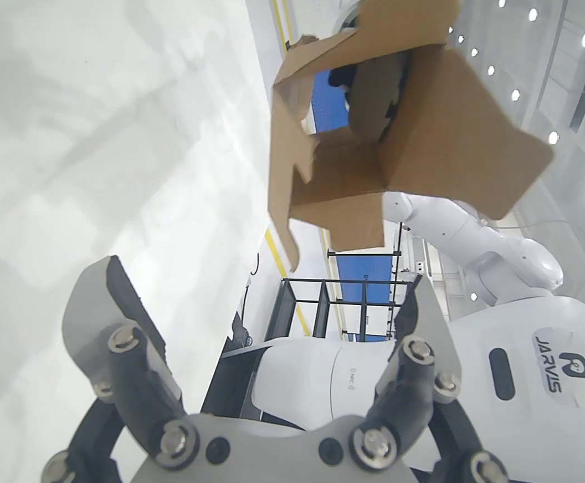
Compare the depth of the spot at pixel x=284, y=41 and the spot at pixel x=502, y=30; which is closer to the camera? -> spot at pixel x=284, y=41
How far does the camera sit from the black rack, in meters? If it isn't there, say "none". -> 2.25
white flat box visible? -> Nope.
